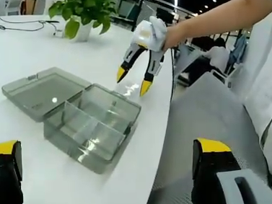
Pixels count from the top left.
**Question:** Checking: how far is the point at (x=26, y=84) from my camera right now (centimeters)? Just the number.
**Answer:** 24.5

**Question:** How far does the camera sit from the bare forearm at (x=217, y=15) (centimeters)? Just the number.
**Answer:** 31.9

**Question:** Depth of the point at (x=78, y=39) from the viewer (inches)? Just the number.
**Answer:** 25.9

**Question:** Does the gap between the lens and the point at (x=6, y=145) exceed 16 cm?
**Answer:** no

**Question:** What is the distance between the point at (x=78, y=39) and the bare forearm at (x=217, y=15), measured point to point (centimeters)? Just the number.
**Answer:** 62.1

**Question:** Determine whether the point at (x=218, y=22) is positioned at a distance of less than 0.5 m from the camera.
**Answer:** yes

